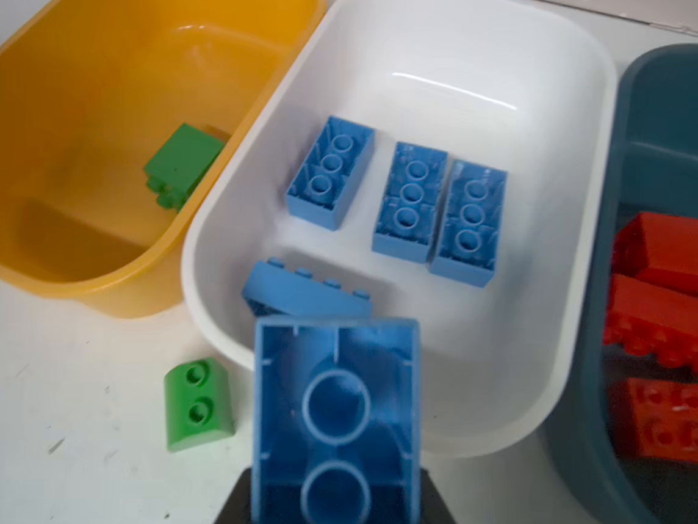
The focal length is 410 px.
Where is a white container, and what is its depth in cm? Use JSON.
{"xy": [444, 65], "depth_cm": 28.6}
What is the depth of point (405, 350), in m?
0.079
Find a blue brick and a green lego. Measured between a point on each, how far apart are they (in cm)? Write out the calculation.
Blue brick: at (326, 181), depth ≈ 24.3 cm
Green lego: at (176, 169), depth ≈ 23.6 cm
Difference across the image ≈ 8.6 cm
Depth difference = 24.3 − 23.6 = 0.7 cm
Straight-line distance = √(difference across the image² + depth difference²) = √(8.6² + 0.7²) = 8.6 cm
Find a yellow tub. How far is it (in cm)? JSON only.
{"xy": [168, 41], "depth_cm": 32.8}
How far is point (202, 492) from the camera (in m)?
0.196
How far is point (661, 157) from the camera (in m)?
0.266
